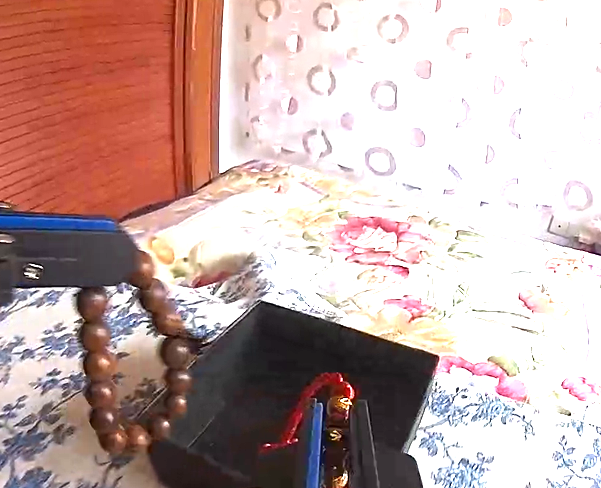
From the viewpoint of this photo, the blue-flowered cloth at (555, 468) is 23 cm away.
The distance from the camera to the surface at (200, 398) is 25 cm.
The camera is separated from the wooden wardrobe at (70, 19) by 86 cm.
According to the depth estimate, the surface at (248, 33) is 212 cm from the camera.
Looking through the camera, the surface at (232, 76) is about 225 cm away.
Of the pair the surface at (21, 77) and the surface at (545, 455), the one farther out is the surface at (21, 77).
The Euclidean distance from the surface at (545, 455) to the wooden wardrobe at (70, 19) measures 117 cm.
